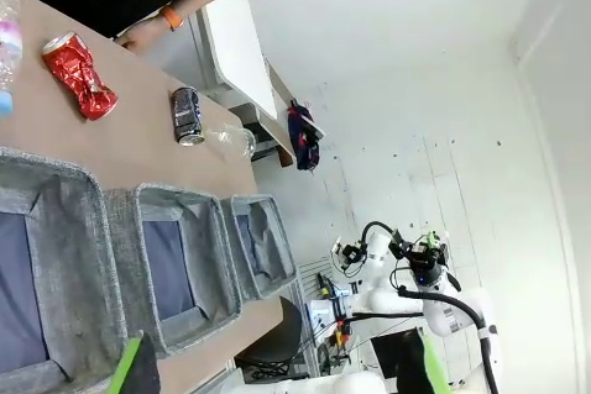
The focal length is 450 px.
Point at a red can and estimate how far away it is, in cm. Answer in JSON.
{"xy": [67, 54], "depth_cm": 51.9}
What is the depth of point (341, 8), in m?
2.586
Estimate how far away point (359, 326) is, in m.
2.895
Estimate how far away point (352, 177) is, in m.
3.664
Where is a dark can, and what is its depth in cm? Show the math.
Pixel: (188, 127)
Opposite edges: (182, 88), (191, 144)
Apparent size = sqrt((191 - 182)^2 + (144 - 88)^2) = 57 px
Actual size ≈ 11.6 cm
Depth = focal length * actual size / apparent size = 450 * 11.6 / 57 = 91.6 cm
